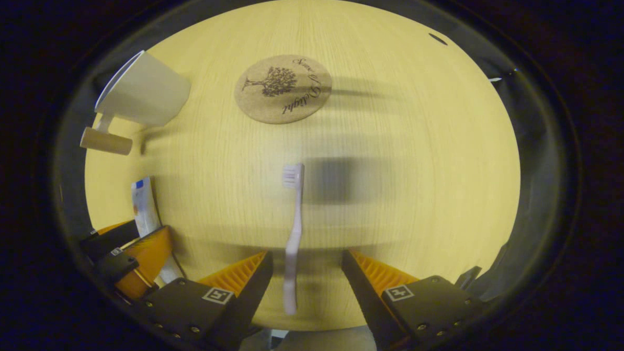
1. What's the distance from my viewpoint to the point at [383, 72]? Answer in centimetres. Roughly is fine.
About 14 centimetres from the camera.
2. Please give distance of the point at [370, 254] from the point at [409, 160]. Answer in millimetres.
Estimated: 102 millimetres.
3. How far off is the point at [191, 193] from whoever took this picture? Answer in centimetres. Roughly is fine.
14 centimetres, roughly.
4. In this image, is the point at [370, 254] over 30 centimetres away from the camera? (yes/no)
no
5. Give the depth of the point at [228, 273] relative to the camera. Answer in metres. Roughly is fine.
Maybe 0.09 metres.
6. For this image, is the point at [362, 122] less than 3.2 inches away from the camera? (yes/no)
no
